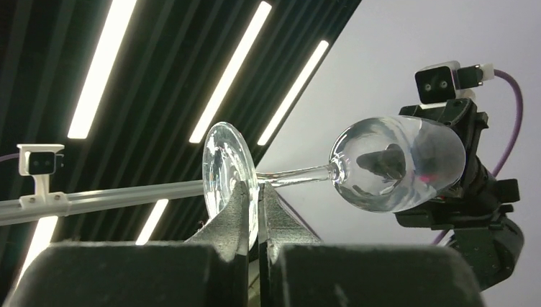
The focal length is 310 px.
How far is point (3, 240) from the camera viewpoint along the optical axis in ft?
6.54

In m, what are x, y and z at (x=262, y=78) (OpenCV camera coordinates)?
(-0.065, -0.618, 2.575)

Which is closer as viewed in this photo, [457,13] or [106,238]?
[457,13]

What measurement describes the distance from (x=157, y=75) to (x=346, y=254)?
79.83 inches

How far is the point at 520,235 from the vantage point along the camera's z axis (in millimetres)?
376

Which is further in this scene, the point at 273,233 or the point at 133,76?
the point at 133,76

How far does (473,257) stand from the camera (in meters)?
0.35

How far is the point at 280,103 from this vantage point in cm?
298.7

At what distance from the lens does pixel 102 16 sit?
57.70 inches

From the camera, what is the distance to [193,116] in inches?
91.72

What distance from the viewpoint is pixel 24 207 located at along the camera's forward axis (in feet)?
1.72

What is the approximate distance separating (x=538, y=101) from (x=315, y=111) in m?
0.48

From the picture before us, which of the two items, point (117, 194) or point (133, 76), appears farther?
point (133, 76)

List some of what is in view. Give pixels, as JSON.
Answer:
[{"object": "bowl", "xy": [398, 166]}]

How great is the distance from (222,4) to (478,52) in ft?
5.07

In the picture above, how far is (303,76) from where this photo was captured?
9.452ft

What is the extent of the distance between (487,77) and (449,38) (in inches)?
16.74

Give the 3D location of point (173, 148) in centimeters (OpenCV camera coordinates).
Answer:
(-76.4, -4.3, 240.7)
